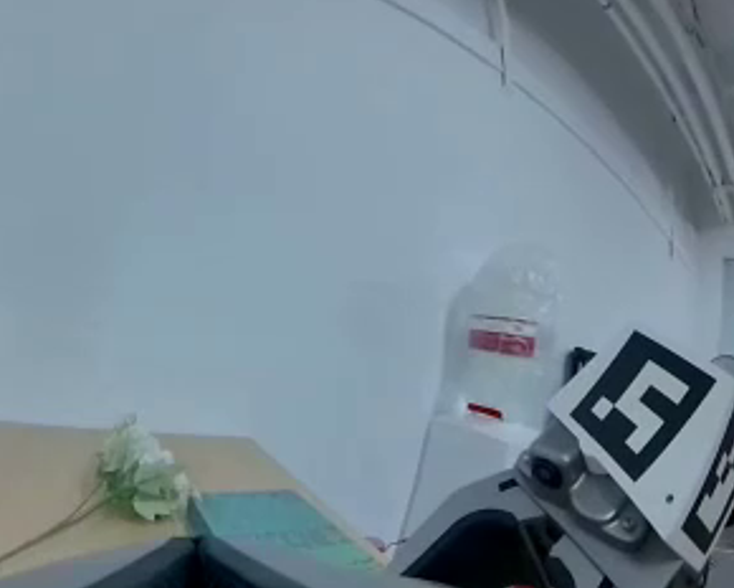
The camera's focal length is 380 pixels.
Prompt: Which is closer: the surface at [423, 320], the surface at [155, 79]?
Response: The surface at [155, 79].

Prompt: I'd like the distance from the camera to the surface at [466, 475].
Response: 1.24 meters.

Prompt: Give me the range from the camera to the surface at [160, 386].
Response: 0.79 meters.

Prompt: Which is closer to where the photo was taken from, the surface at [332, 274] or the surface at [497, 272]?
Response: The surface at [332, 274].

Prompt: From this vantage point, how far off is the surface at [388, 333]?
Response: 1.25 meters.

